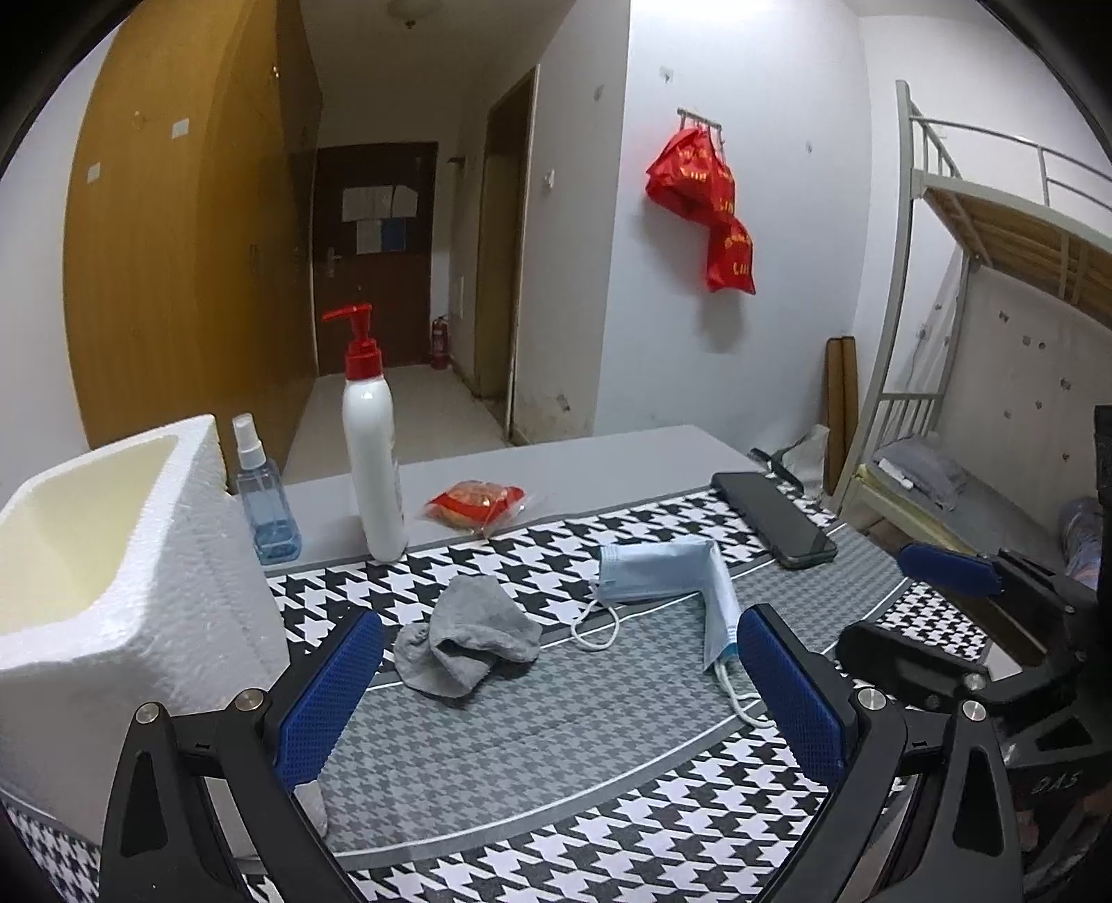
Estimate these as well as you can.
In this picture, the small blue spray bottle located at column 261, row 494 is positioned, with respect to the red snack packet, to the left.
To reach the horizontal middle of the picture, the white pump bottle located at column 372, row 445 must slide right.
to get centred horizontally in the frame, the black phone needs to go left.
toward the crumpled grey sock, the camera-relative depth direction for the red snack packet: closer
In the camera's frame, moving the crumpled grey sock located at column 468, row 636 to where the small blue spray bottle located at column 261, row 494 is takes 186 mm left, 78 mm up and 54 mm forward.
The folded light-blue face mask, as compared with the small blue spray bottle located at column 261, row 494, is found further to the right in the image.
With the black phone as reference, camera depth of the crumpled grey sock: closer.
Toward the white pump bottle located at column 372, row 445, the crumpled grey sock must move in the image in this vertical direction: up.
